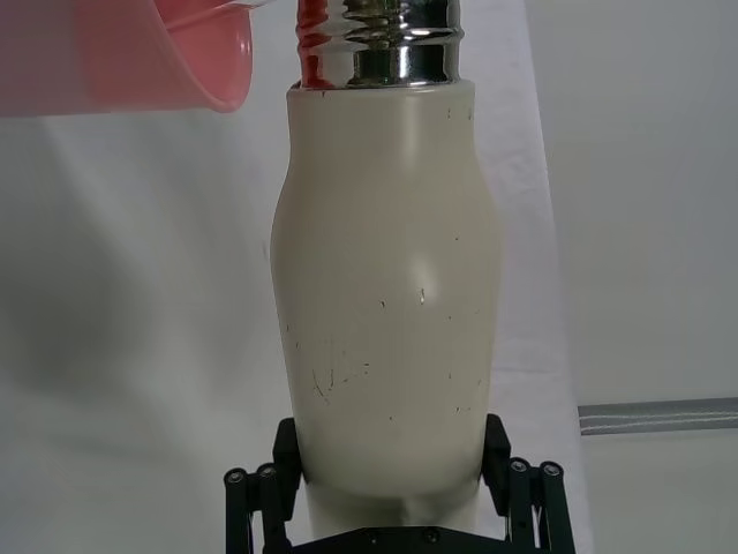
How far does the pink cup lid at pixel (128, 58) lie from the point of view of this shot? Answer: 9.5 centimeters
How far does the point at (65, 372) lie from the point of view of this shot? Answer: 16.6 centimeters
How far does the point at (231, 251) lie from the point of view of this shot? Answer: 31.9 centimeters
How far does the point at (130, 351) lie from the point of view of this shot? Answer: 20.3 centimeters
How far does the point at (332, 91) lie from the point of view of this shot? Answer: 9.9 centimeters
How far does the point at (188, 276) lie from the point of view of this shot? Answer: 25.9 centimeters
